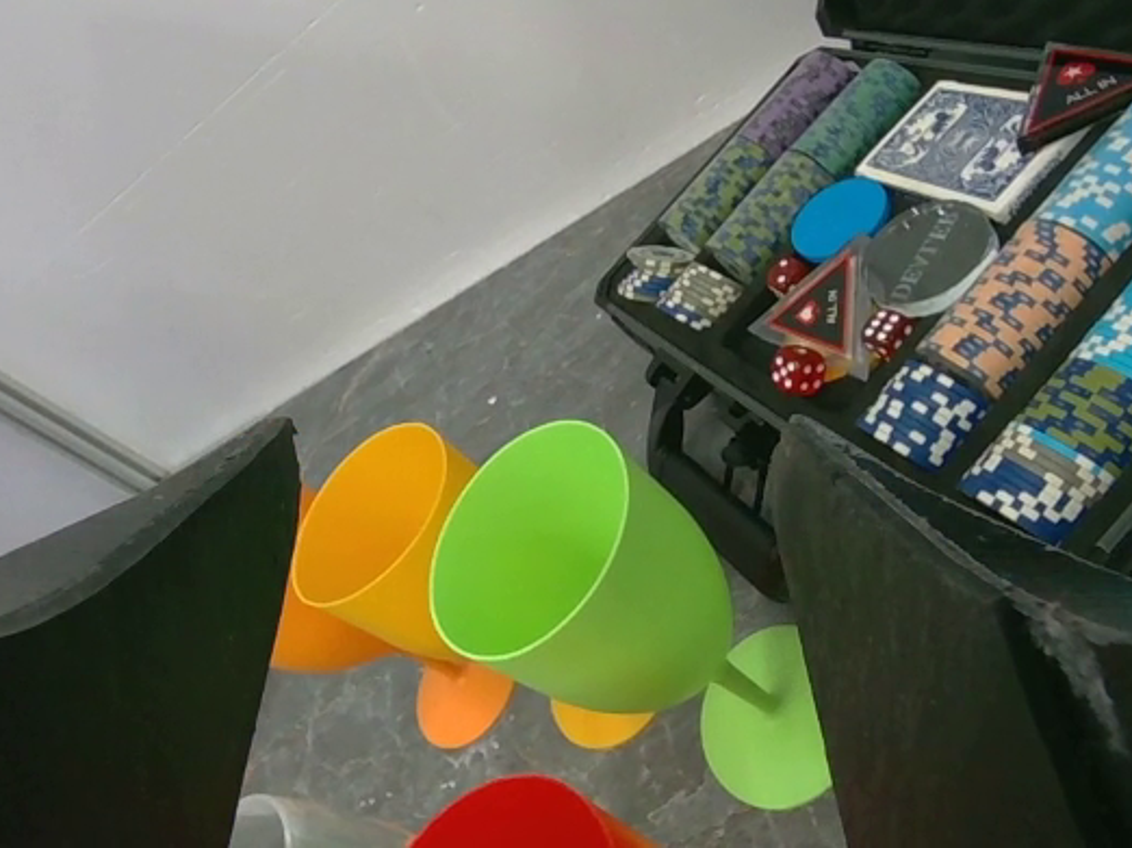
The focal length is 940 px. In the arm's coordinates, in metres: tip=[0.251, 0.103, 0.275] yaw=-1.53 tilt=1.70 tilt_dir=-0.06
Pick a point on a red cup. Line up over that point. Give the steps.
Red cup: at (525, 810)
Where the gripper would land: (1010, 825)
Offset right in the picture ~ -0.094 m
Offset up in the picture ~ 0.000 m
Picture right, in the arm's axes = (cos(yaw), sin(yaw)) = (cos(-1.53), sin(-1.53)) = (0.041, -0.999)
Picture up, in the arm's axes = (-sin(yaw), cos(yaw)) = (0.999, 0.041)
Move = offset right * picture right + offset up * picture up = -0.094 * (0.041, -0.999) + 0.000 * (0.999, 0.041) = (-0.004, 0.094) m
New position = tip + move = (0.251, 0.103) + (-0.004, 0.094) = (0.247, 0.197) m
Distance to move = sqrt((-0.004)**2 + 0.094**2) = 0.094 m
Already lined up (within 0.02 m)? 0.094 >= 0.02, so no
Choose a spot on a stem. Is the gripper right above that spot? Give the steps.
Stem: at (742, 690)
Where the gripper would land: (1010, 825)
Offset right in the picture ~ -0.090 m
Offset up in the picture ~ 0.082 m
Picture right, in the arm's axes = (cos(yaw), sin(yaw)) = (cos(-1.53), sin(-1.53)) = (0.041, -0.999)
Picture up, in the arm's axes = (-sin(yaw), cos(yaw)) = (0.999, 0.041)
Move = offset right * picture right + offset up * picture up = -0.090 * (0.041, -0.999) + 0.082 * (0.999, 0.041) = (0.078, 0.093) m
New position = tip + move = (0.251, 0.103) + (0.078, 0.093) = (0.329, 0.196) m
Distance to move = sqrt(0.078**2 + 0.093**2) = 0.121 m
Lined up (within 0.02 m)? 0.121 >= 0.02, so no
